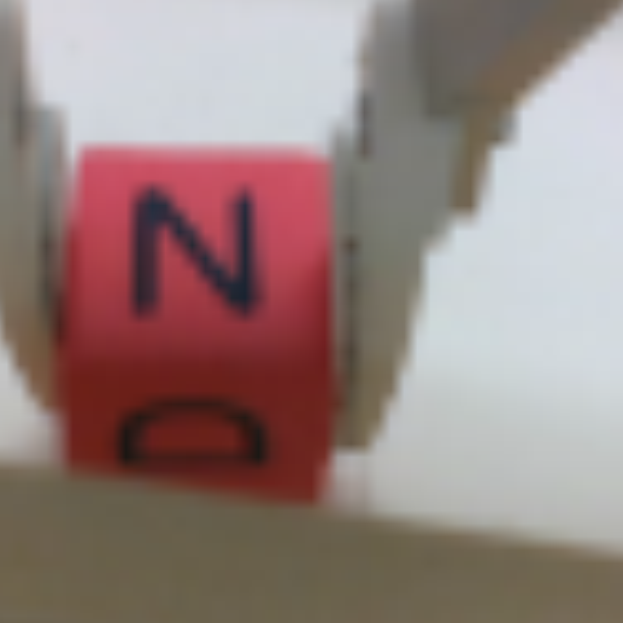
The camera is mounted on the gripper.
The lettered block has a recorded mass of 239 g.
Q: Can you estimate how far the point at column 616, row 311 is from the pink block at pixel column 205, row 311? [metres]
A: Measured in 3D, the distance from the pink block at pixel column 205, row 311 to the point at column 616, row 311 is 0.073 m.
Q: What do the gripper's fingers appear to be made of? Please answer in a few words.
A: Grey plastic or metal, apparently.
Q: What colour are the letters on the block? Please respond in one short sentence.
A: The letters on the block are a dark colour, close to black.
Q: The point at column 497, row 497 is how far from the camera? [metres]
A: The point at column 497, row 497 appears at a camera distance of 0.209 m.
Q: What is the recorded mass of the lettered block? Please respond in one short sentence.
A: The recorded mass of the lettered block is 239 g.
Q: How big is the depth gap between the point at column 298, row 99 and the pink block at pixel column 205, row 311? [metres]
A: Depth-wise, the point at column 298, row 99 exceeds the pink block at pixel column 205, row 311 by 0.054 m.
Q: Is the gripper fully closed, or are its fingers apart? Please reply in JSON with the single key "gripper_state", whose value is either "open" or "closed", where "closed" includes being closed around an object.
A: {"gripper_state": "closed"}
